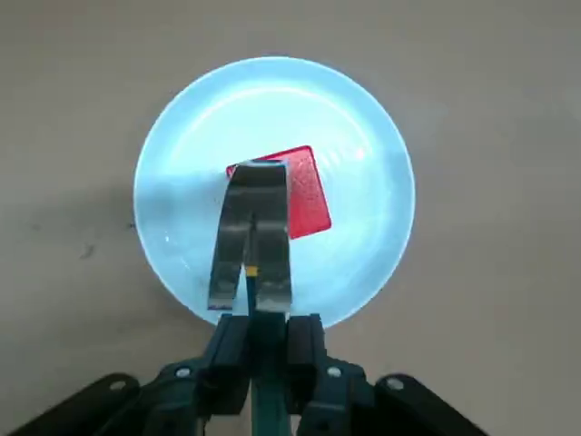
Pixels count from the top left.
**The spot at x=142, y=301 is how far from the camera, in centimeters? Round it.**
Close to 25 centimeters.

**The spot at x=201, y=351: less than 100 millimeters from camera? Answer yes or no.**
No

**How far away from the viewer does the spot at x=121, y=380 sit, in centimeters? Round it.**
Close to 10 centimeters.

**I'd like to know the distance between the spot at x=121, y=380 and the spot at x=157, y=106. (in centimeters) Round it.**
Best guess: 19 centimeters.

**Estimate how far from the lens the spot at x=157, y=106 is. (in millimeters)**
The depth is 238 millimeters.

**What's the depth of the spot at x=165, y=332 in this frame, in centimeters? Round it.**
I'd estimate 25 centimeters.

